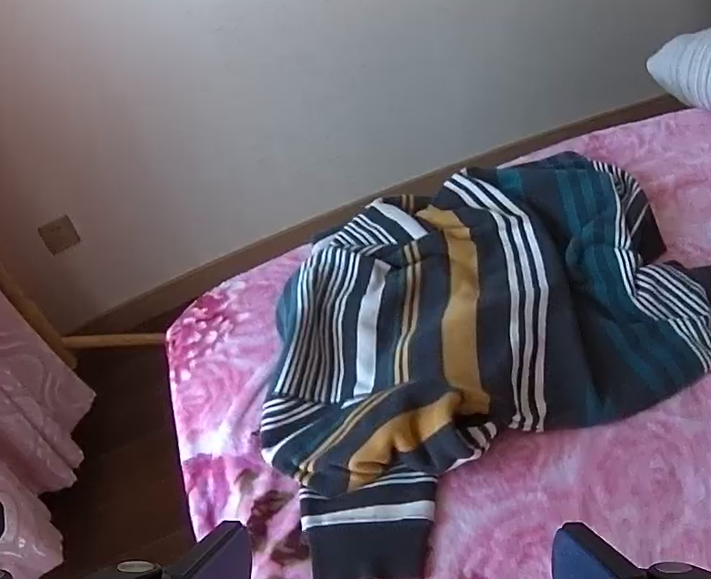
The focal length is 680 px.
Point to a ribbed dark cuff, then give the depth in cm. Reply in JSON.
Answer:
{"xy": [371, 547], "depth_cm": 52.0}

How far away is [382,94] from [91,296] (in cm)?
89.8

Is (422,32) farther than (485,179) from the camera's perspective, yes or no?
Yes

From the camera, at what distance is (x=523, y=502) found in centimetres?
52.0

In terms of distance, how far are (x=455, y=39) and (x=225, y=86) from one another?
556 millimetres

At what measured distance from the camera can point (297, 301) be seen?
69.3cm

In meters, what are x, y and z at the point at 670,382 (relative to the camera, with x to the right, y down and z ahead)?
(0.285, 0.080, 0.561)

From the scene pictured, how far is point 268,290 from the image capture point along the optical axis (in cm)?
80.0

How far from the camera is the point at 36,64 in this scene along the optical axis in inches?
51.68

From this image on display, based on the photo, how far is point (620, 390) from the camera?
56.8 cm

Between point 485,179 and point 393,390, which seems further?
point 485,179

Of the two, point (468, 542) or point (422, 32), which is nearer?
point (468, 542)

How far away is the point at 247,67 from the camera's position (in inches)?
57.95

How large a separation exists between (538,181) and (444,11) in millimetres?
929

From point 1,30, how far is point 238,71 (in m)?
0.55

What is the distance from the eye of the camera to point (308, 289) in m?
0.70

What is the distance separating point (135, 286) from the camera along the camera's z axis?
67.36 inches

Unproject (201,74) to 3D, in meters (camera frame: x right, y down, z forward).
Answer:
(-0.351, -0.490, 1.450)
